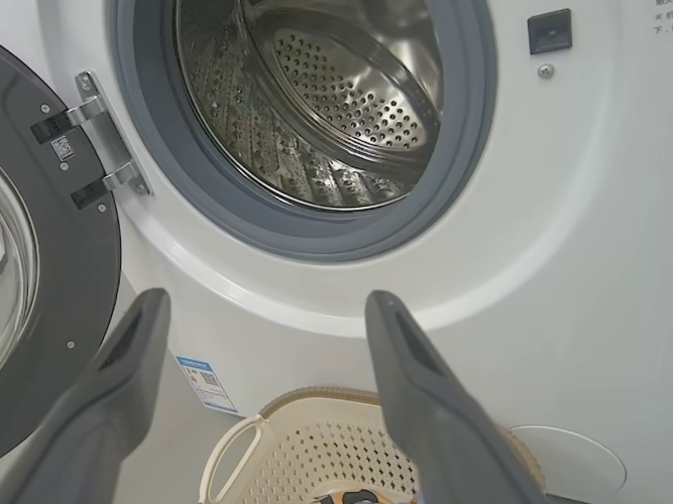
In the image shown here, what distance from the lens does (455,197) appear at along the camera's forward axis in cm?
38.1

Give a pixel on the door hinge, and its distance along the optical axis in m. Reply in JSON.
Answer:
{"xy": [111, 139], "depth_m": 0.459}

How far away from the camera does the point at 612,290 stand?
13.94 inches

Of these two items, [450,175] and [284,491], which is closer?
[450,175]

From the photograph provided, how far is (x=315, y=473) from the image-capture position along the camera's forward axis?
22.57 inches

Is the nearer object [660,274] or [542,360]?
[660,274]

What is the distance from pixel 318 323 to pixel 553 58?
12.37 inches

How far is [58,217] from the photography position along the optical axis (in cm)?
43.0

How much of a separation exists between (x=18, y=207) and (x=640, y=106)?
455 millimetres

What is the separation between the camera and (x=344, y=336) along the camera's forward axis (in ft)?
1.628

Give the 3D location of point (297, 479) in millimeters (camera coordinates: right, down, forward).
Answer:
(-46, 251, 556)

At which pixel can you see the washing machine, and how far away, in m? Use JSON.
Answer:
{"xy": [618, 264], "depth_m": 0.342}

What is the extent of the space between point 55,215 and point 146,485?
41.2 cm

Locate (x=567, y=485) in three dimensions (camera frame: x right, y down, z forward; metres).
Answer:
(0.205, 0.211, 0.495)

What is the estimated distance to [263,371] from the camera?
23.45 inches

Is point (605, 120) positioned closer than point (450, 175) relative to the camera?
Yes

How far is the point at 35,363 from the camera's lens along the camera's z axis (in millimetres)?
453

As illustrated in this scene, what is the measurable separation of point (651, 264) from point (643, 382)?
0.346ft

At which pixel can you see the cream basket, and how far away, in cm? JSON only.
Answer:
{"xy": [306, 457], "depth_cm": 56.6}

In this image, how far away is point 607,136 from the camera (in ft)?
0.988
